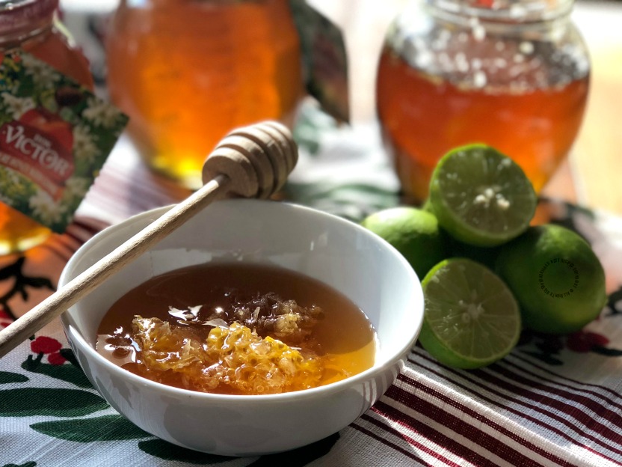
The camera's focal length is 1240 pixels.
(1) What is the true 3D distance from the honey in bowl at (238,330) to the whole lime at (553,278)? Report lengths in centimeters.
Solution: I'd say 14.1 centimeters.
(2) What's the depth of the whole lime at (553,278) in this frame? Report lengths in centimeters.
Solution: It's roughly 50.1 centimeters from the lens.
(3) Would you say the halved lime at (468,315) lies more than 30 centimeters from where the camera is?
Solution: Yes.
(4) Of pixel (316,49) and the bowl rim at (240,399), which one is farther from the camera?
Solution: It's pixel (316,49).
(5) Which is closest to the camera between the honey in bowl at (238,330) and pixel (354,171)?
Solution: The honey in bowl at (238,330).
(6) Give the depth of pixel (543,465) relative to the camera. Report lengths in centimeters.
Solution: It's 44.4 centimeters away.
